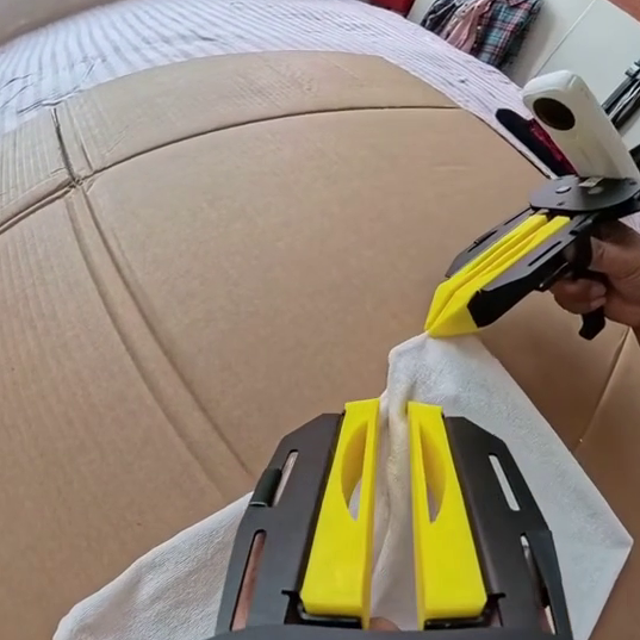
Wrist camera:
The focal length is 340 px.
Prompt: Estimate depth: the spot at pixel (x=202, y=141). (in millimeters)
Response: 432 millimeters.

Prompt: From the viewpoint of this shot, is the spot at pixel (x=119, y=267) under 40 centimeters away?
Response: Yes.

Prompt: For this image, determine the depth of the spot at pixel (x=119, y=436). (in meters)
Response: 0.225 meters.

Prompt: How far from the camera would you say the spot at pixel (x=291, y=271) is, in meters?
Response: 0.334 meters.

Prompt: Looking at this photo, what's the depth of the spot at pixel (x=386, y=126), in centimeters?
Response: 55.8 centimeters.

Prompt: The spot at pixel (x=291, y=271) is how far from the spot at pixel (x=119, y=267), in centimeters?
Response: 16.8 centimeters.

